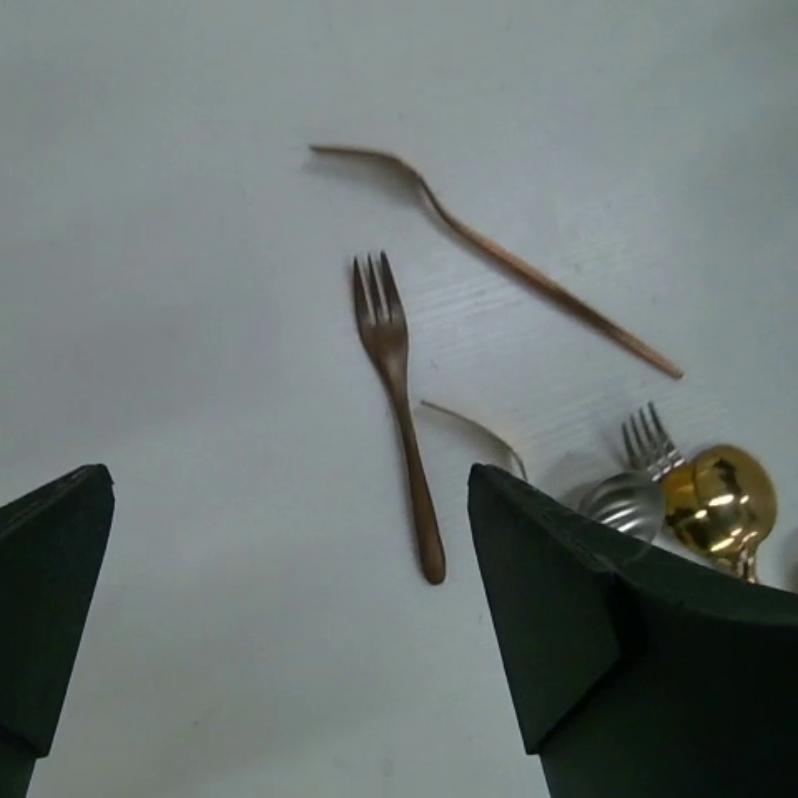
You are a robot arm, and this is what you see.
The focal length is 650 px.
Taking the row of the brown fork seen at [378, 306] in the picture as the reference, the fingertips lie below it.
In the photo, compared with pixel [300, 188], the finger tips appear lower.
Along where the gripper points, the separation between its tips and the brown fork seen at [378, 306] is 16 cm.
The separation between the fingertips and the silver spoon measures 22 cm.
